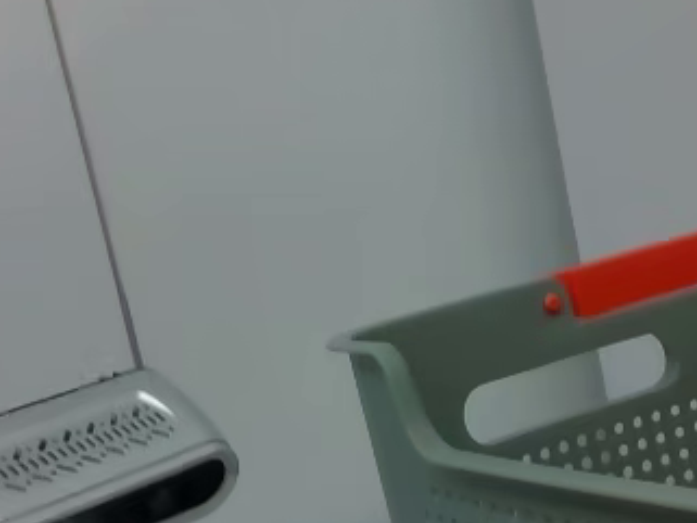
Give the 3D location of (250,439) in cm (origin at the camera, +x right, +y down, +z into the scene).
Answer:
(-6.7, 12.3, 89.9)

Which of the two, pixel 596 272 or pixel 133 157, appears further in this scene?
pixel 133 157

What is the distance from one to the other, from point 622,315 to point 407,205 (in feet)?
1.190

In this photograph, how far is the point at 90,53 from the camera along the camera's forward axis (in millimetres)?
861

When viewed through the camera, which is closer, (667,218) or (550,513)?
(550,513)

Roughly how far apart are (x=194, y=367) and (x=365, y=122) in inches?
8.35

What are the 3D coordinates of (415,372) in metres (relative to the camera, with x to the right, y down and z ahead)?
(0.028, 0.046, 0.545)

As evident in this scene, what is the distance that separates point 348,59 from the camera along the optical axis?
931 mm

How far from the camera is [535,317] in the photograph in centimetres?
58.1

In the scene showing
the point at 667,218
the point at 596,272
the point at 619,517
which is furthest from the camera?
the point at 667,218

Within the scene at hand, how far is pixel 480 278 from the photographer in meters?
0.969

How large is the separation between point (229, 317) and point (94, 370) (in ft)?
0.323

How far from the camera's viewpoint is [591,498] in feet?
1.196

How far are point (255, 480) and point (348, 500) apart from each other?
0.237ft

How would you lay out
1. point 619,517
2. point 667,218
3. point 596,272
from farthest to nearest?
point 667,218 > point 596,272 > point 619,517

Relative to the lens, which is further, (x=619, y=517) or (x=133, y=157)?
(x=133, y=157)

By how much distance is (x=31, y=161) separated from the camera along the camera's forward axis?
0.845 metres

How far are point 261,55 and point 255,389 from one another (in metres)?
0.228

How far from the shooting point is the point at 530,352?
22.79 inches

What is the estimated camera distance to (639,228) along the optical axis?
88.6cm

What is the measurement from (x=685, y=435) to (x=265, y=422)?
1.209 feet

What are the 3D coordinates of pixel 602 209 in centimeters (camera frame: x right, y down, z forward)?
(17.7, -3.6, 92.1)

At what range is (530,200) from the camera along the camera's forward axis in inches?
38.81
